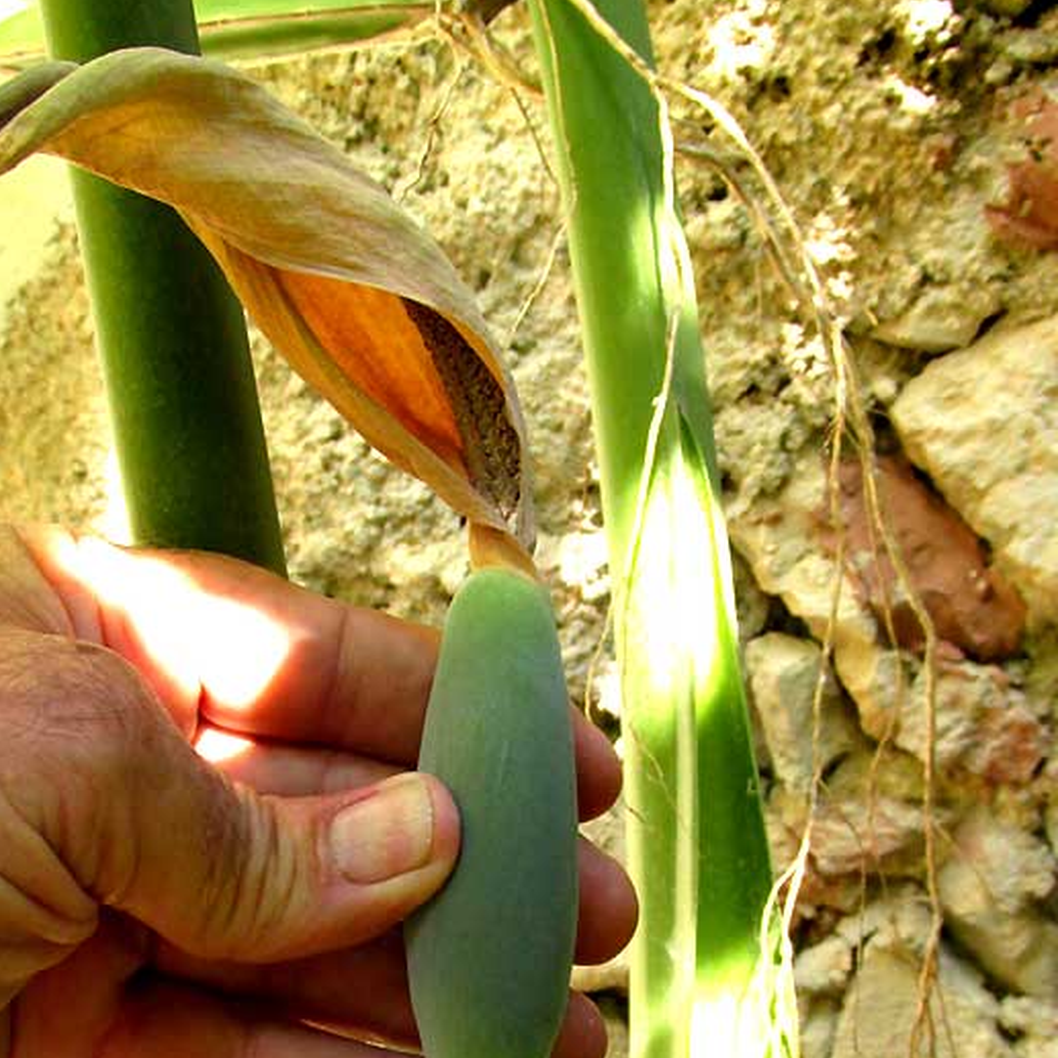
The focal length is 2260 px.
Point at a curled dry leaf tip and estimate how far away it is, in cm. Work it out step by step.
Pixel: (287, 258)
Opposite edges: (35, 68), (533, 516)
Apparent size = sqrt((533 - 35)^2 + (516 - 68)^2) = 670 px
Physical size ≈ 10.0 cm
Depth = focal length * physical size / apparent size = 2260 * 10.0 / 670 = 33.7 cm
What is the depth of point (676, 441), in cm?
39.2
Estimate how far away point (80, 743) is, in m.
0.345
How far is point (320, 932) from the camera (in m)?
0.369
